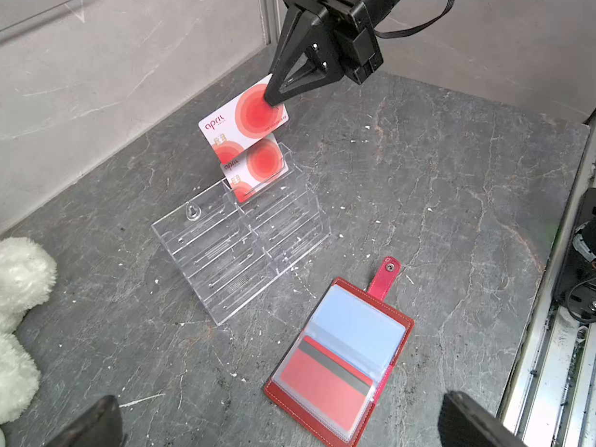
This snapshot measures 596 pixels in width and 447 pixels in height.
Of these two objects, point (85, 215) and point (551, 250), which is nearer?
point (551, 250)

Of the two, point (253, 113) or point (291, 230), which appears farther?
point (291, 230)

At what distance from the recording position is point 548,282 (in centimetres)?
40.7

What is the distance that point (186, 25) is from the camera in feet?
2.246

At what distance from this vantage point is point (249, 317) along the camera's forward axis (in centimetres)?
40.1

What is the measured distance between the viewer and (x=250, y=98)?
0.322m

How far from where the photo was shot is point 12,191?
0.531 meters

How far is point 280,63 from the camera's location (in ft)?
0.993

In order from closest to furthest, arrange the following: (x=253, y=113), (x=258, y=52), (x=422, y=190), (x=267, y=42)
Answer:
(x=253, y=113), (x=422, y=190), (x=258, y=52), (x=267, y=42)

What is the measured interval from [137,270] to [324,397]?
303mm

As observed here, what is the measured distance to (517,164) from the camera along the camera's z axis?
53.1 centimetres

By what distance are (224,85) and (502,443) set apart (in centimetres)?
78.9

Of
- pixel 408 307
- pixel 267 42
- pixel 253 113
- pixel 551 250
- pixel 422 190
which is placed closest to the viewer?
pixel 253 113

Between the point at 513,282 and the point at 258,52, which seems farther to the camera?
the point at 258,52

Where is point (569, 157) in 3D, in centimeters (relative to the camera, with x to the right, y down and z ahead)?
(42.5, -9.6, 53.2)

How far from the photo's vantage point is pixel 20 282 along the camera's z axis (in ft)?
1.057

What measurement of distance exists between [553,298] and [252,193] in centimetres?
38.5

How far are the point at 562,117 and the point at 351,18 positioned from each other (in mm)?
587

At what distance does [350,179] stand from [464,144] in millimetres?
207

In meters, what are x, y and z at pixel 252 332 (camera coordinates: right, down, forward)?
(-0.057, 0.124, 0.390)

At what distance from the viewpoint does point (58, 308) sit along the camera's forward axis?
42.4 centimetres

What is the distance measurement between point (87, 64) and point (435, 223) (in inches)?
24.77

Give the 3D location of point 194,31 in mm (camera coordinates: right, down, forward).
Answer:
(-227, -391, 703)
